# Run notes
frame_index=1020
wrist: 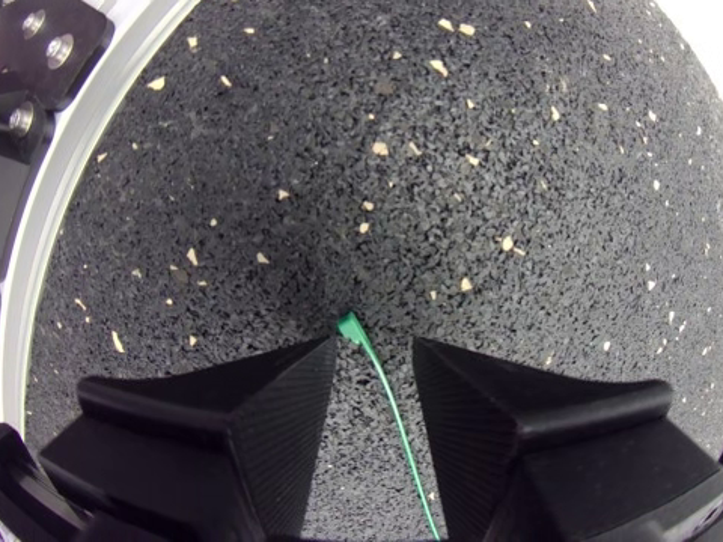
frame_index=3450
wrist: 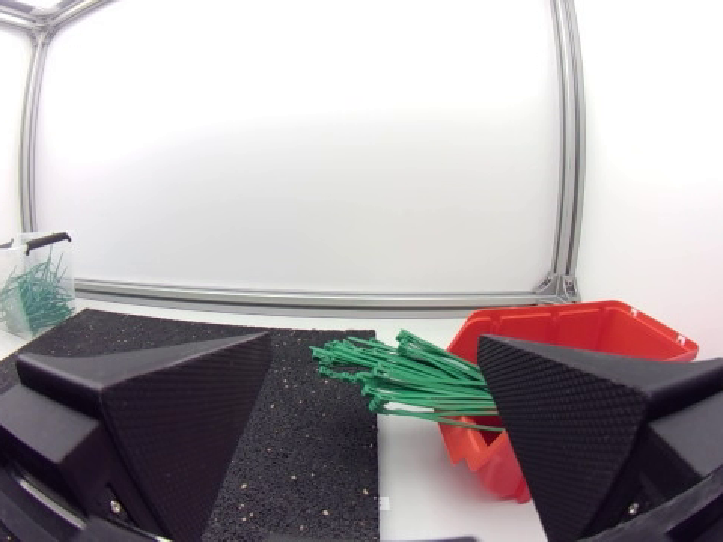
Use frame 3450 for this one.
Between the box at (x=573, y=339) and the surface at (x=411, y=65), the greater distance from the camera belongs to the surface at (x=411, y=65).
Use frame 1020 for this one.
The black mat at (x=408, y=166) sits 112mm from the camera.
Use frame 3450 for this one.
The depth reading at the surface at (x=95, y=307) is 584mm.
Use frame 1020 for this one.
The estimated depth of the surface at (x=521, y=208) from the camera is 116mm.
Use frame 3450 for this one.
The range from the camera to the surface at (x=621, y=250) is 431mm.
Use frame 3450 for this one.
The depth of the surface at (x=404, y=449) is 296mm.
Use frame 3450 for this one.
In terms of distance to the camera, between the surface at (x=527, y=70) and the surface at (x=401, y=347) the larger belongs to the surface at (x=527, y=70).
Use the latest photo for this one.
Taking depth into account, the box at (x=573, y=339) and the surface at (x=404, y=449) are 211mm apart.
